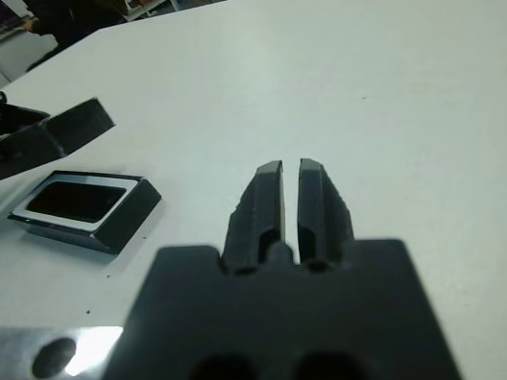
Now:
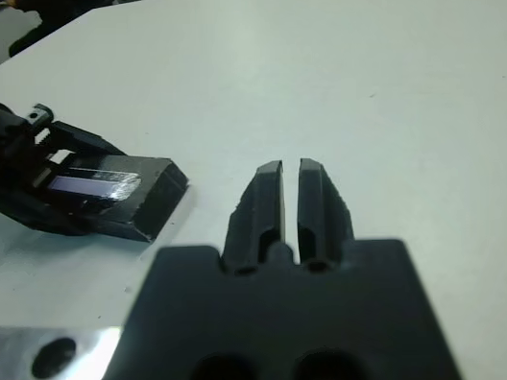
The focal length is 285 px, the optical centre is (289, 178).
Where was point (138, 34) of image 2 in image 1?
[144, 48]
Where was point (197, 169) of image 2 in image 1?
[187, 177]
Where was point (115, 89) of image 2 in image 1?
[115, 100]
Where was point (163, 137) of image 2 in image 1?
[155, 146]
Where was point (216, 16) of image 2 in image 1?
[219, 28]
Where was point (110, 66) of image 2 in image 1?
[114, 79]
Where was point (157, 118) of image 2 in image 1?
[152, 127]
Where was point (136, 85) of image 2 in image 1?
[136, 96]
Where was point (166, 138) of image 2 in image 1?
[157, 147]
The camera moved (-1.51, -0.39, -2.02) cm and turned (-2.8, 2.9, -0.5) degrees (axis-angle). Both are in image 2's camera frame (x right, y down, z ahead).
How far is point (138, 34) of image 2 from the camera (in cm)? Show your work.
Match in image 1: (144, 48)
Lens distortion: small
With the camera's turn undone = (144, 48) rotated by (2.8, -2.9, 0.5) degrees = (123, 25)
Parallax in x = 123 - 138 = -15 px
Pixels from centre = 123 - 289 = -166 px
Depth = (focal length × move right - pixels from centre × move ahead) / parallax = (285 × (-1.51) - (-166) × (-2.02)) / (-15) = (-430.35 - 335.32) / (-15) = -765.67 / (-15) = 51.0 cm
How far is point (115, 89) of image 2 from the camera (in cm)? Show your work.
Match in image 1: (115, 100)
Lens distortion: small
With the camera's turn undone = (115, 100) rotated by (2.8, -2.9, 0.5) degrees = (92, 80)
Parallax in x = 92 - 115 = -23 px
Pixels from centre = 92 - 289 = -197 px
Depth = (focal length × move right - pixels from centre × move ahead) / parallax = (285 × (-1.51) - (-197) × (-2.02)) / (-23) = (-430.35 - 397.94) / (-23) = -828.29 / (-23) = 36.0 cm
